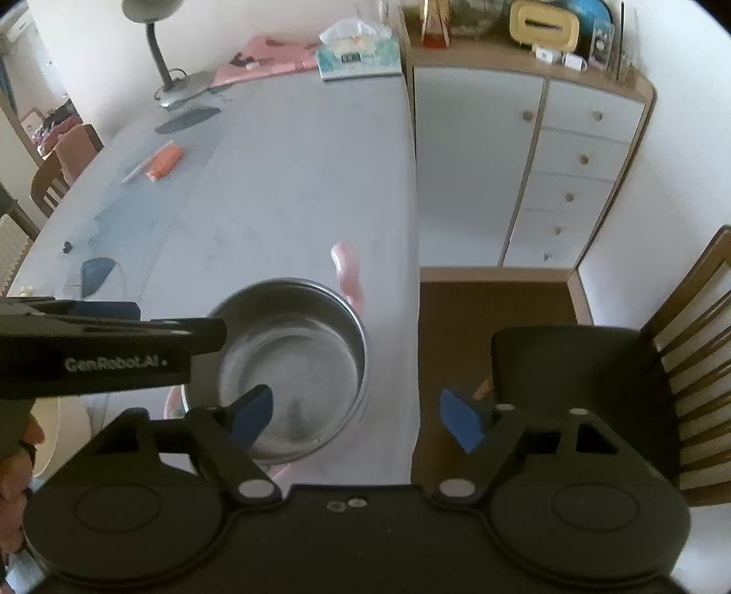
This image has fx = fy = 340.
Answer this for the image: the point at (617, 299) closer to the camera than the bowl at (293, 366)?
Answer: No.
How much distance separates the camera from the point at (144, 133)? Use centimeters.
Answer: 61.2cm.
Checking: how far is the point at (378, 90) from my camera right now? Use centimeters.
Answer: 52.0cm.
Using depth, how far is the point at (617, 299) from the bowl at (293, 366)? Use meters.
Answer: 1.001m.
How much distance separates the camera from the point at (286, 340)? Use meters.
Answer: 0.208m.
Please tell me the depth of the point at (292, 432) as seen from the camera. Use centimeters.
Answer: 19.1cm.
